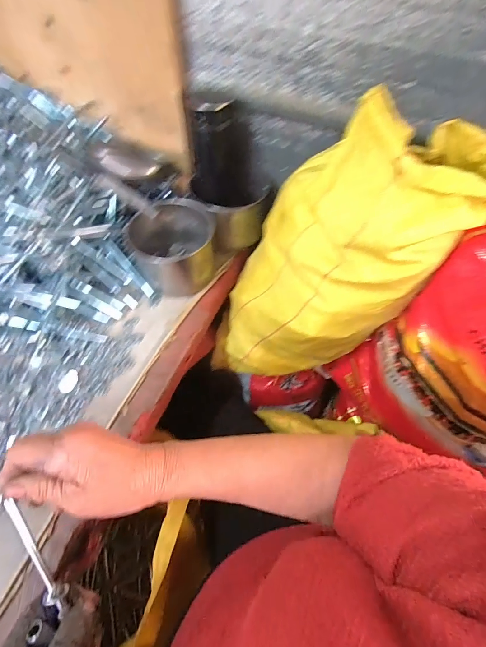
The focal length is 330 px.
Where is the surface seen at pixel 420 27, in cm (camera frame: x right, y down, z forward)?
(20.3, -34.0, 37.6)

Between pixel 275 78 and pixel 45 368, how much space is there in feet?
1.73

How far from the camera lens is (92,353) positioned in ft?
1.58

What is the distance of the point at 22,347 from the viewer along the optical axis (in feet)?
1.52

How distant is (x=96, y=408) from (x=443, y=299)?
48.3 centimetres

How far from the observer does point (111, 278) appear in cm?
54.2

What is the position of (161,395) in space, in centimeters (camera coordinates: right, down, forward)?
(-11.9, 10.5, 47.7)

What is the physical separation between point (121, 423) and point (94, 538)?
13.2cm

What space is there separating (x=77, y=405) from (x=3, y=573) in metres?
0.18

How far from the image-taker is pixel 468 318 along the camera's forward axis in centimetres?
39.3

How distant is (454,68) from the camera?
39.5 centimetres

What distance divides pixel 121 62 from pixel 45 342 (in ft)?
1.46

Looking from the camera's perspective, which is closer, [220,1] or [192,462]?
[192,462]

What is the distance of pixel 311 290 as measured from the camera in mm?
456

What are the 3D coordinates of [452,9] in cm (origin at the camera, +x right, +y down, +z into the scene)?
(22.6, -33.9, 35.4)

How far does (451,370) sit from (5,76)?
85.5 cm

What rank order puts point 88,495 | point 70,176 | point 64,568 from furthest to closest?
point 70,176 > point 64,568 > point 88,495

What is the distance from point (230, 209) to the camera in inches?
22.05

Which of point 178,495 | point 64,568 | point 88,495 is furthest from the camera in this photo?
point 64,568

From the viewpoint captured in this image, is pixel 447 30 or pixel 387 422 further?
pixel 387 422

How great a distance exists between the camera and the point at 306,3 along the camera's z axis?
398mm

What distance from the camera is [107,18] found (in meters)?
0.47

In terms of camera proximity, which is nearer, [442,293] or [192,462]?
[192,462]
